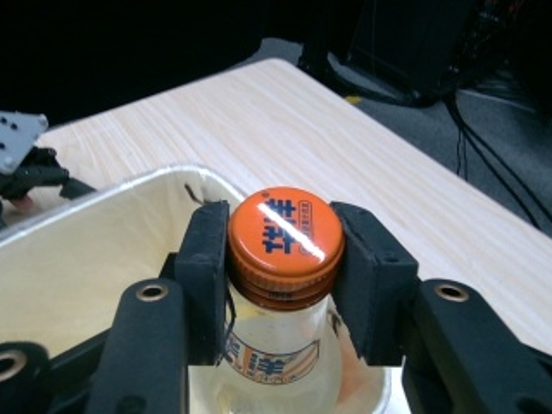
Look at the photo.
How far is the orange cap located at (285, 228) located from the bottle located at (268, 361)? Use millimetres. 36mm
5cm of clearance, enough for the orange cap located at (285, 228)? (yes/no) Yes
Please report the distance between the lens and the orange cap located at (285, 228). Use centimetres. 8.7cm
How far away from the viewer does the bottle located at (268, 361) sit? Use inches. 3.8in
